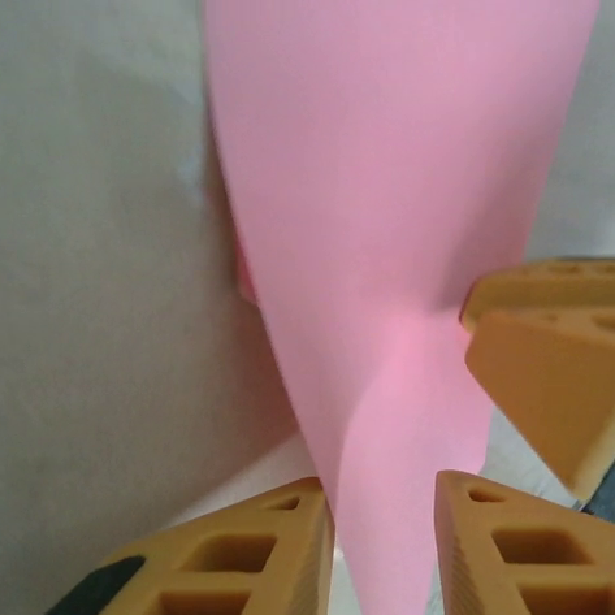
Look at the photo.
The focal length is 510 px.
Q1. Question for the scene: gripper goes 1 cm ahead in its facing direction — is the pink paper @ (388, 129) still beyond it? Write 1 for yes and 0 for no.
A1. 1

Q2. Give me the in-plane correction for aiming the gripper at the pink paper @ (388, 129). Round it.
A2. The alignment correction needed for the pink paper @ (388, 129) in the tool frame is 0 cm right and 6 cm up.

